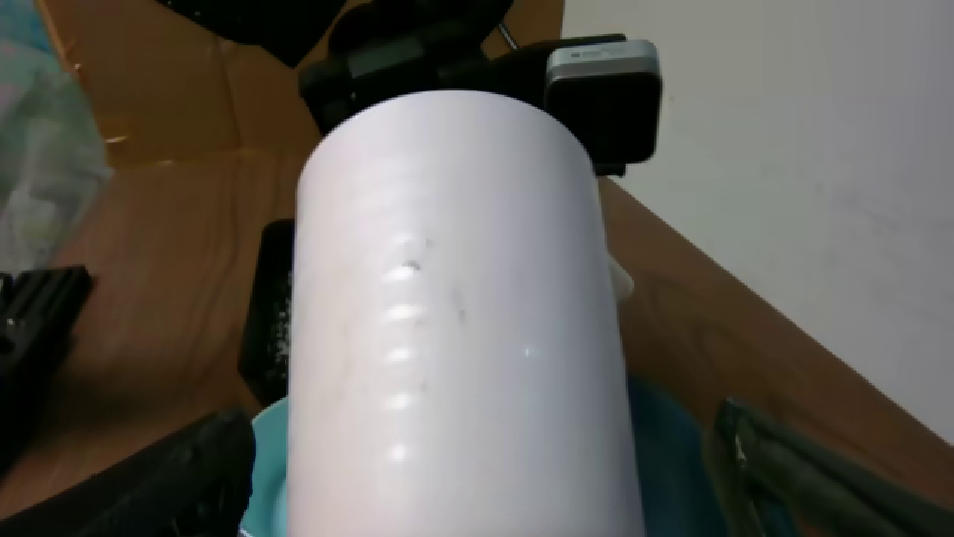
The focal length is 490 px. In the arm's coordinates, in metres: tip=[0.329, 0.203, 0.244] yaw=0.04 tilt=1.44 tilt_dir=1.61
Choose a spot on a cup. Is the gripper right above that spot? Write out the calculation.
Cup: at (464, 312)
Where the gripper would land: (471, 444)
Gap right in the picture ≈ -0.002 m
Gap up in the picture ≈ 0.000 m
Picture right, in the arm's axes = (cos(yaw), sin(yaw)) = (cos(0.04), sin(0.04)) = (0.999, 0.040)
Picture up, in the arm's axes = (-sin(yaw), cos(yaw)) = (-0.040, 0.999)
Move = gap right * picture right + gap up * picture up = -0.002 * (0.999, 0.040) + 0.000 * (-0.040, 0.999) = (-0.002, 0.000) m
Target = tip + move = (0.329, 0.203) + (-0.002, 0.000) = (0.327, 0.203) m
Distance to move = sqrt((-0.002)^2 + 0.000^2) = 0.002 m
Lined up (within 0.02 m)? 0.002 < 0.02, so yes
